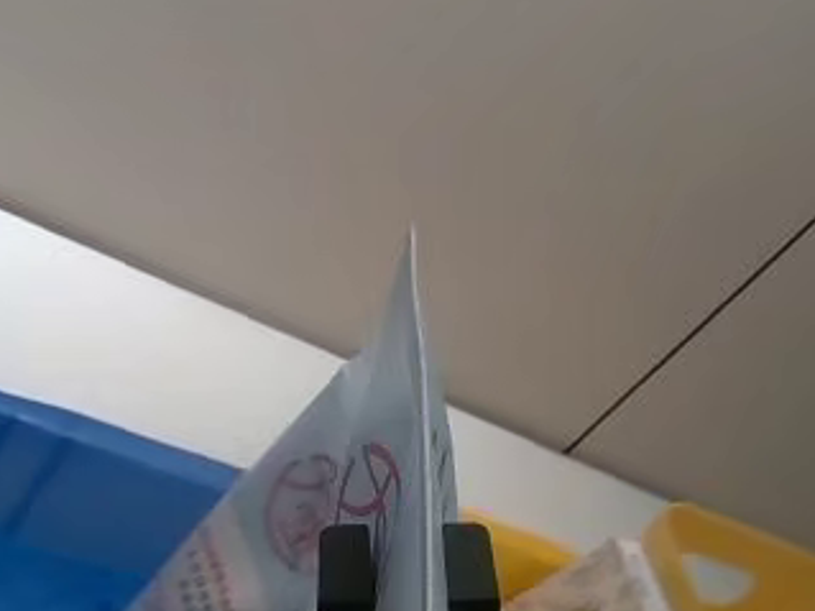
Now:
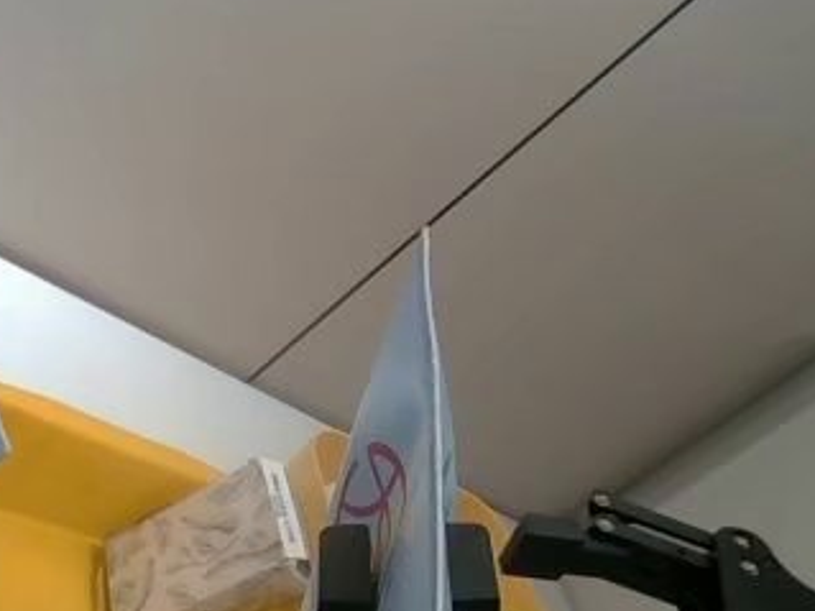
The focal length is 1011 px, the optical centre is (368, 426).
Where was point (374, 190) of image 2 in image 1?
[694, 256]
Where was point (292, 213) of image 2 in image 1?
[612, 288]
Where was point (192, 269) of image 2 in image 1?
[516, 352]
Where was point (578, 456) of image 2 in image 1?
out of view
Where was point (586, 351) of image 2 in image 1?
out of view
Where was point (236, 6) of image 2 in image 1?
[555, 99]
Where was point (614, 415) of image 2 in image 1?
out of view
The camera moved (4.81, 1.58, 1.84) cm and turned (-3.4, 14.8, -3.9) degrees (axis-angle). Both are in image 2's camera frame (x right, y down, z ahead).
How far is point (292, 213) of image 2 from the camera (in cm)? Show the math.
Match in image 1: (612, 288)
Lens distortion: small
With the camera's turn undone = (612, 288) rotated by (3.4, -14.8, 3.9) degrees = (358, 239)
Shift in x = 358 - 292 = 66 px
Pixels from centre = 358 - 368 = -10 px
Depth = (focal length * move right - pixels from centre * move ahead) / shift = (1011 * 4.81 - (-10) * 1.84) / 66 = (4862.91 - (-18.4)) / 66 = 4881.31 / 66 = 74.0 cm
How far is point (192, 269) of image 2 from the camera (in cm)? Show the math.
Match in image 1: (516, 352)
Lens distortion: small
With the camera's turn undone = (516, 352) rotated by (3.4, -14.8, 3.9) degrees = (260, 293)
Shift in x = 260 - 192 = 68 px
Pixels from centre = 260 - 368 = -108 px
Depth = (focal length * move right - pixels from centre * move ahead) / shift = (1011 * 4.81 - (-108) * 1.84) / 68 = (4862.91 - (-198.72)) / 68 = 5061.63 / 68 = 74.4 cm
